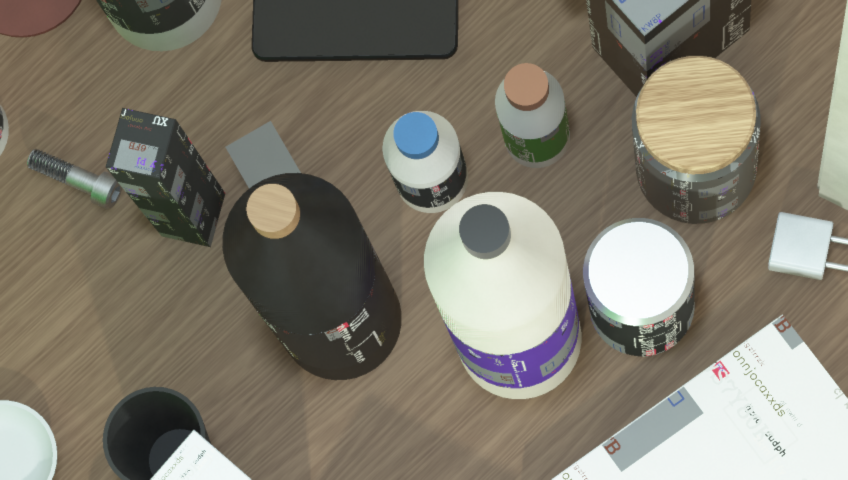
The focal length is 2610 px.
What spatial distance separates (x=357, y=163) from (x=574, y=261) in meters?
0.174

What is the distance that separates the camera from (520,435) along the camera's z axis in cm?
182.7

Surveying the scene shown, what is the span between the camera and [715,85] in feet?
5.686

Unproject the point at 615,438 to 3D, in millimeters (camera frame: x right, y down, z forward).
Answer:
(131, 136, 1789)

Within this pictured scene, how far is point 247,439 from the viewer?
1847 millimetres

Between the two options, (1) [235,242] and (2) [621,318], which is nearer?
(1) [235,242]

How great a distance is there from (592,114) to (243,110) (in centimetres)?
25.5

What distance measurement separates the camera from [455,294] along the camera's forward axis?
1.599 metres

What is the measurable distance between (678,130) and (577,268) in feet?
0.546

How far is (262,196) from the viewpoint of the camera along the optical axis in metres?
1.564

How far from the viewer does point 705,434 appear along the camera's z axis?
70.21 inches

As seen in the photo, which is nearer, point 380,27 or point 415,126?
point 415,126

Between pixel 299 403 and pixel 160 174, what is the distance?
0.230 meters

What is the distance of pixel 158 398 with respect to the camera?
1.783 metres

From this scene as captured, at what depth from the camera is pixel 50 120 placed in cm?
192.1

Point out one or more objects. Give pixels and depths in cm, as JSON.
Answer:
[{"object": "bottle", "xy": [505, 293], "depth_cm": 158.6}, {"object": "cup", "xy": [148, 431], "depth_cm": 182.9}]

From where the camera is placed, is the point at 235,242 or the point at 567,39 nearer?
the point at 235,242

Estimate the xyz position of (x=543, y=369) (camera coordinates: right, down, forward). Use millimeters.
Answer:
(81, 87, 1759)
